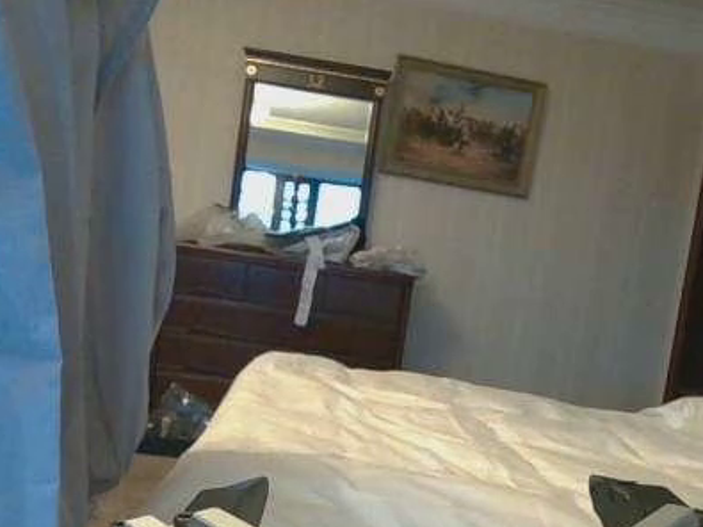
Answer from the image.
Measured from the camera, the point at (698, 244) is 373.9 cm away.
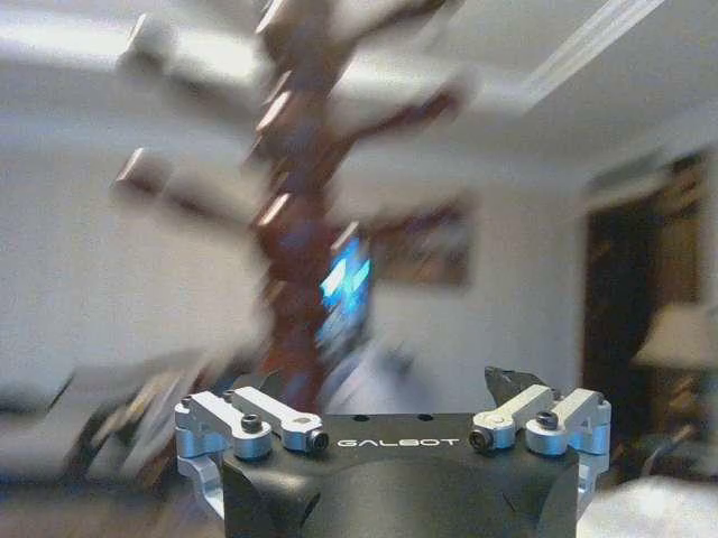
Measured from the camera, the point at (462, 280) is 331.6 cm away.
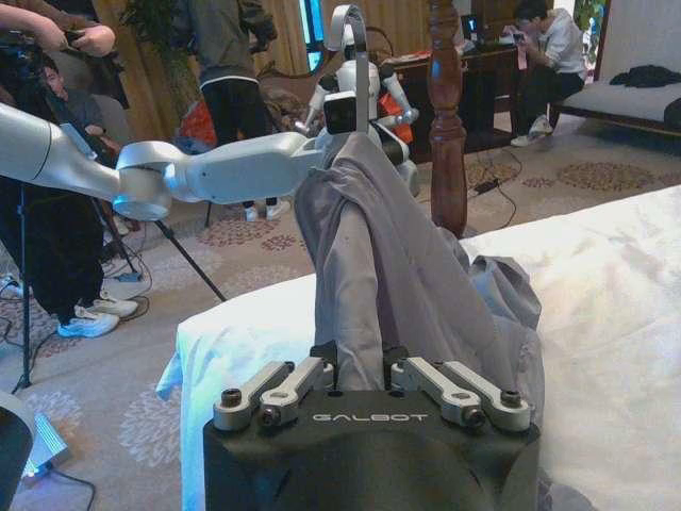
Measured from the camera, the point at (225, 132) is 254.4 cm away.
